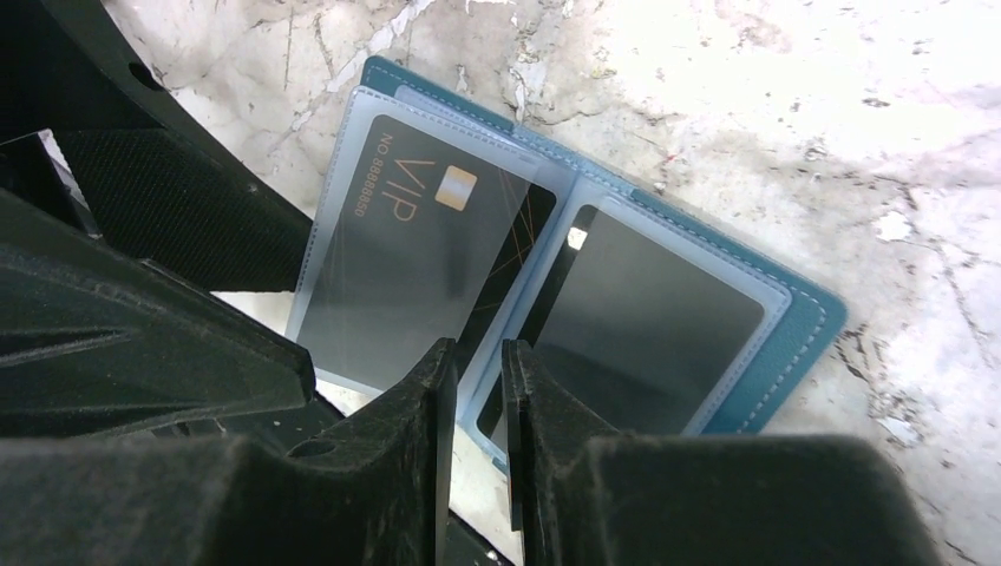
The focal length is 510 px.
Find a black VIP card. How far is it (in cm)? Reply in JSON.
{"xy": [443, 218], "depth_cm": 14.6}
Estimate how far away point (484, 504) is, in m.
0.187
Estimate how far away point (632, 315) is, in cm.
13.7
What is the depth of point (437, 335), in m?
0.163
